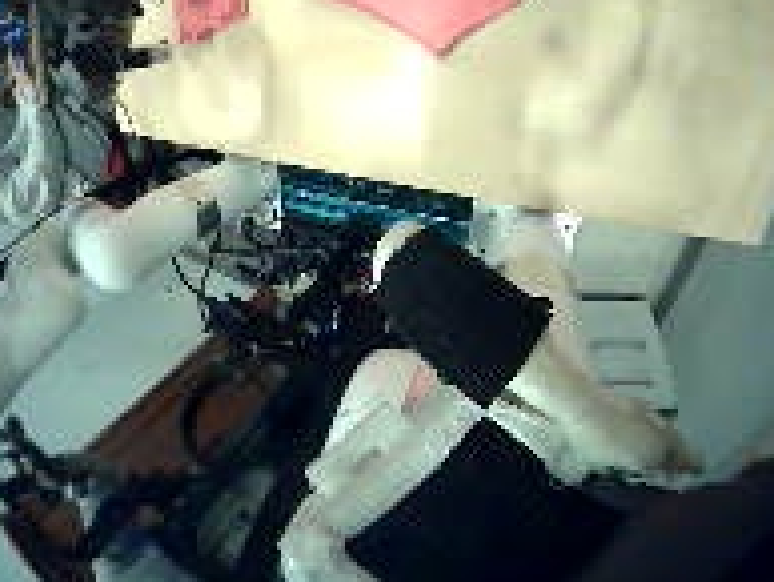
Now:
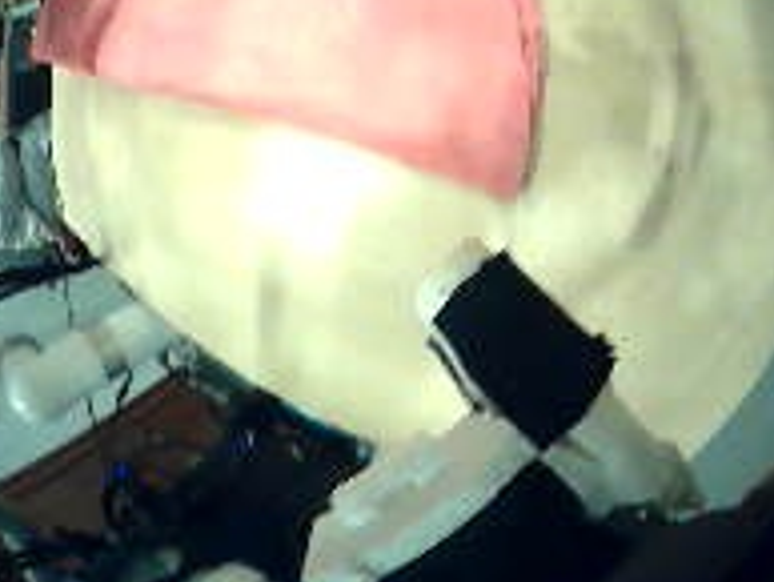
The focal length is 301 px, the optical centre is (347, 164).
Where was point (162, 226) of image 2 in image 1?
[259, 46]
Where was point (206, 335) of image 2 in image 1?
[308, 145]
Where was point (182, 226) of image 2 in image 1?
[283, 31]
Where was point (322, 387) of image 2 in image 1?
[439, 137]
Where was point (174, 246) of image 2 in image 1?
[273, 58]
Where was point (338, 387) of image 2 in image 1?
[455, 128]
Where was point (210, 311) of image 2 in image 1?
[315, 108]
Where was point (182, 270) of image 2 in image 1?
[282, 80]
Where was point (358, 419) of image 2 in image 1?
[478, 166]
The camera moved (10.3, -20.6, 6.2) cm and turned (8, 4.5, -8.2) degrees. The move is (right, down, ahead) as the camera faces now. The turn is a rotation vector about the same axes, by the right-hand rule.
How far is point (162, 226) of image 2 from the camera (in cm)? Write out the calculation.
Match in image 1: (259, 46)
Lens distortion: too large to triangulate
Depth by eye ≈ 34.4 cm
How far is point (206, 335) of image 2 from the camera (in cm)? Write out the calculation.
Match in image 1: (308, 145)
Lens distortion: too large to triangulate
Depth by eye ≈ 34.7 cm
